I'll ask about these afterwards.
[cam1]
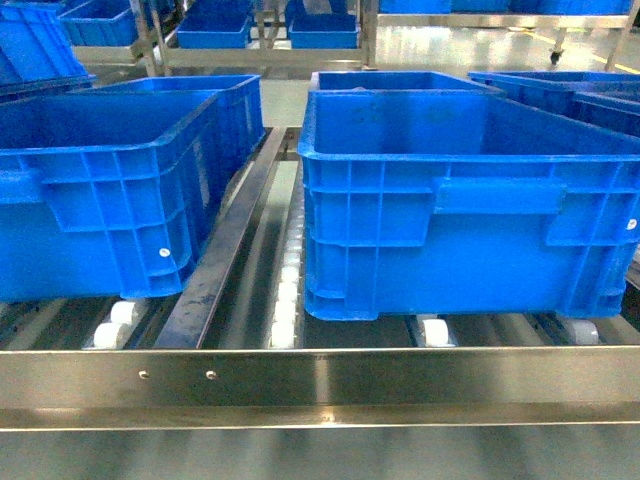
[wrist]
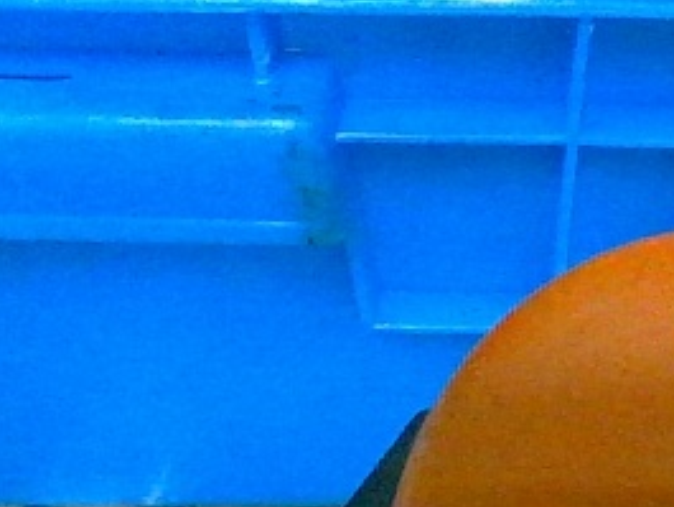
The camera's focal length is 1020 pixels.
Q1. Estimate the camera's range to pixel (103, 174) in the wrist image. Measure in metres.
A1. The depth is 0.163 meters.

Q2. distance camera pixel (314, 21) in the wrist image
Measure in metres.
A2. Around 0.157 meters.

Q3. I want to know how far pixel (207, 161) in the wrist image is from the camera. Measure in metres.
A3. Around 0.159 meters.

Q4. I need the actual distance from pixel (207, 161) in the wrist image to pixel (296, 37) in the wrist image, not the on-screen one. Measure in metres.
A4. It's about 0.023 meters.

